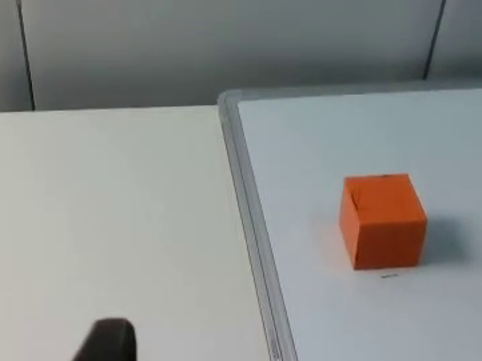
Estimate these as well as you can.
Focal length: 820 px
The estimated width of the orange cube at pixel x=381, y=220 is 68 mm.
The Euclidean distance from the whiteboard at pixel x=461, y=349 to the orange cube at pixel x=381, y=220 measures 101 mm.
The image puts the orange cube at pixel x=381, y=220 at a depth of 589 mm.
